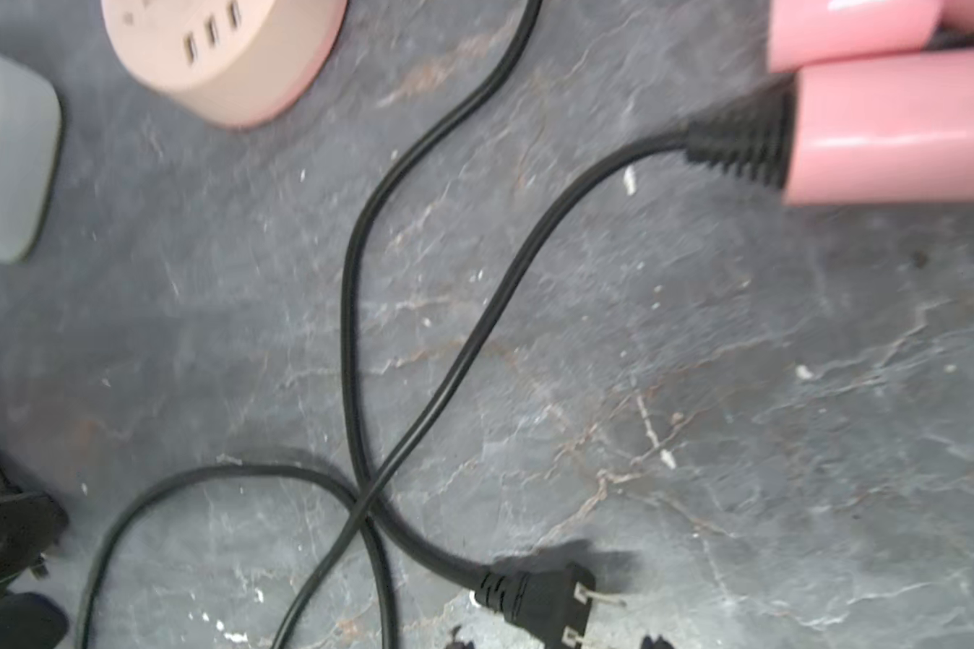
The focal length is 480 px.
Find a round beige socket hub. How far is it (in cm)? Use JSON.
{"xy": [223, 27], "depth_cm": 18.7}
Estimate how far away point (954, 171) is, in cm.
11.8
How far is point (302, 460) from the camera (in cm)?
20.8
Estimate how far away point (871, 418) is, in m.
0.144
